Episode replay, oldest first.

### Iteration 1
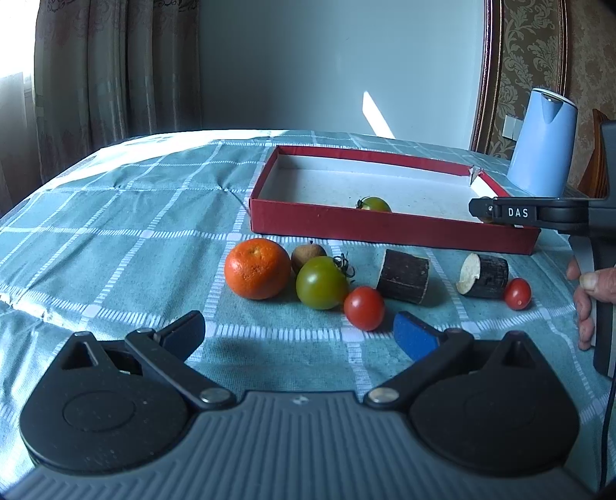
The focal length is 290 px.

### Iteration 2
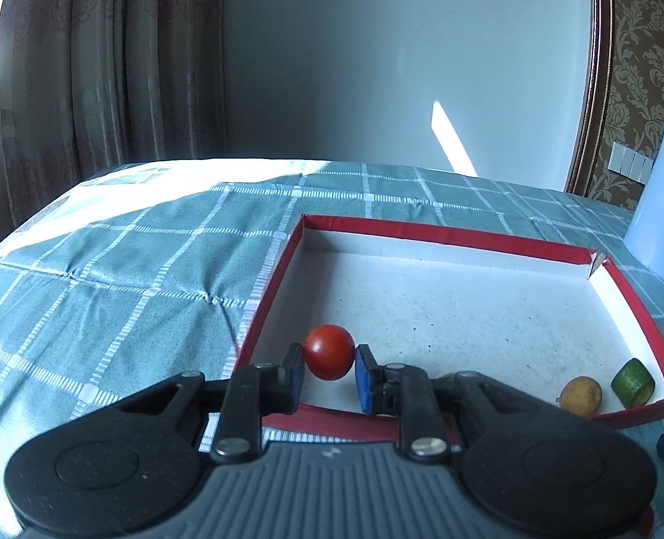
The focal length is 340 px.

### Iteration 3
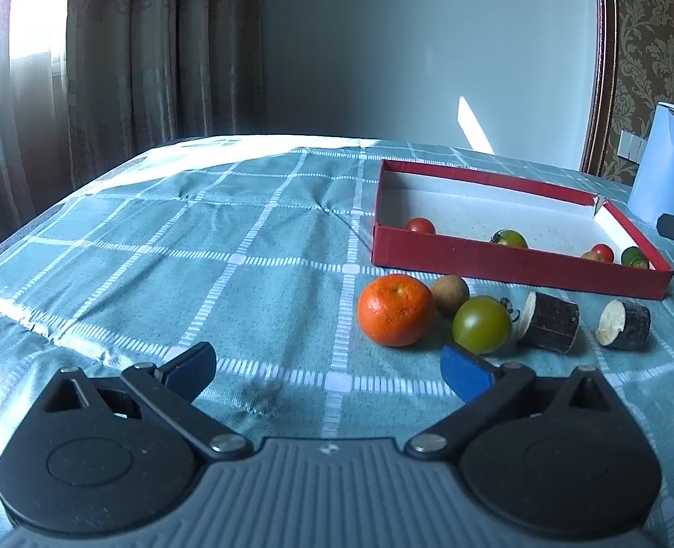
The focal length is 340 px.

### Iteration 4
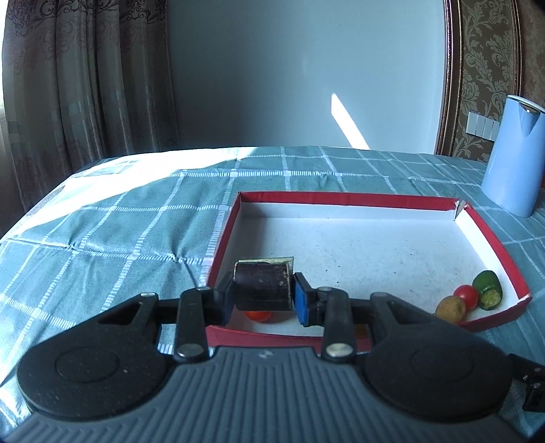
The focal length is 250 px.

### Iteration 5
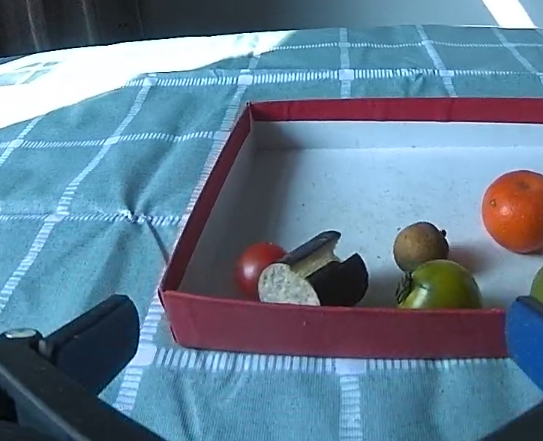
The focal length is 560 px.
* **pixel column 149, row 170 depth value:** 0.370 m
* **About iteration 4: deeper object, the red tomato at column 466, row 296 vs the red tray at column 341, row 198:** The red tray
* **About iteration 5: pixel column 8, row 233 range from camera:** 0.320 m
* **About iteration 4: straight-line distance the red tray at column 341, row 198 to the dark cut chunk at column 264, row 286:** 0.199 m
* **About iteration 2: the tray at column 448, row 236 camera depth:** 0.287 m
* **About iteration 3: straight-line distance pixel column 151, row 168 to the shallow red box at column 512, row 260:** 0.500 m
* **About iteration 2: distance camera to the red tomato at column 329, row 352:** 0.138 m
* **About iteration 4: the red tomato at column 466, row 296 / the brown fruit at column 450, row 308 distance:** 0.031 m
